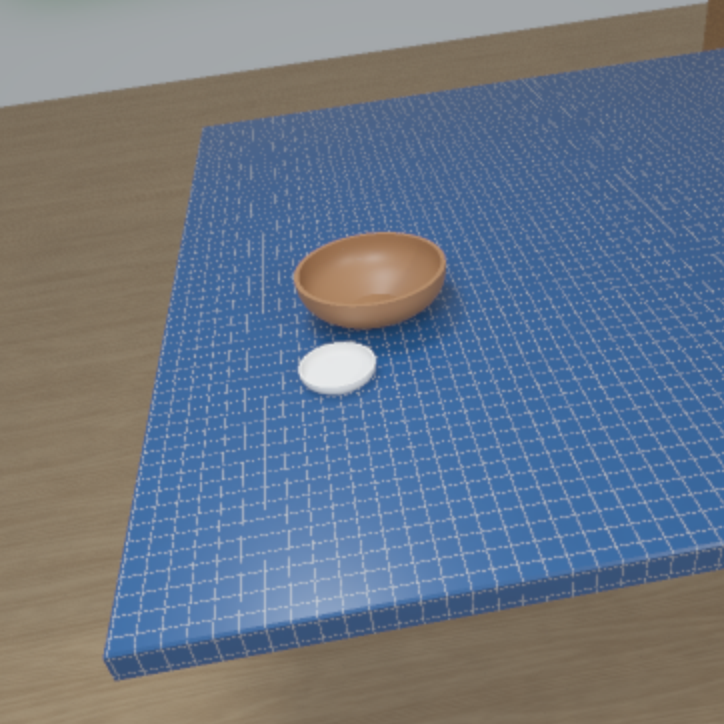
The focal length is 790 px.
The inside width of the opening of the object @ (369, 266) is 14.8 cm.
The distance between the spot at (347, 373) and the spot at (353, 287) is 15.4 cm.
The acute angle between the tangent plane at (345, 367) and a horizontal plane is 0 deg.
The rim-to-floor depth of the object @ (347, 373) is 1.1 cm.
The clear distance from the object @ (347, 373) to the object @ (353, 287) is 1.7 cm.
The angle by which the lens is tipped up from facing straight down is 56 deg.
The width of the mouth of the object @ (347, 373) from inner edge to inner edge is 6.9 cm.
